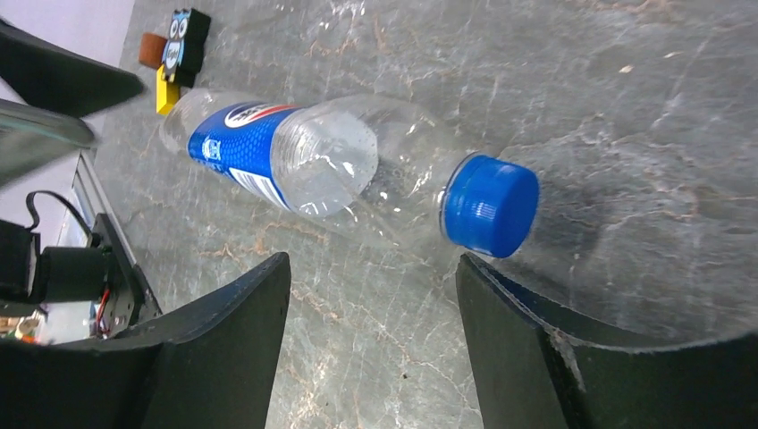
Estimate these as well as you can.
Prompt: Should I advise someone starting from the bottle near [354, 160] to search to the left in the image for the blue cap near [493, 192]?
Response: No.

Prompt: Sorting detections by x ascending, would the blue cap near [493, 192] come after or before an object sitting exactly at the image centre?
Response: After.

